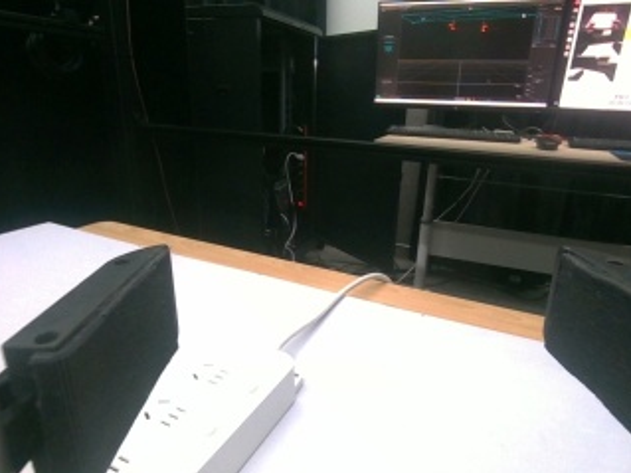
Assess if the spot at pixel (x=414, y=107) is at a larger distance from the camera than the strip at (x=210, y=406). yes
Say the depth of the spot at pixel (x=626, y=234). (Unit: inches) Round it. 70 in
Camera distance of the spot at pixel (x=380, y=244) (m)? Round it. 2.09 m
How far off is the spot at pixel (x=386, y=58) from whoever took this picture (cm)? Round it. 164 cm
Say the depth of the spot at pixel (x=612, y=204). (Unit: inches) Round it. 70 in
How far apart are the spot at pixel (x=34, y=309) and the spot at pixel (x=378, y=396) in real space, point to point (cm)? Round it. 34 cm
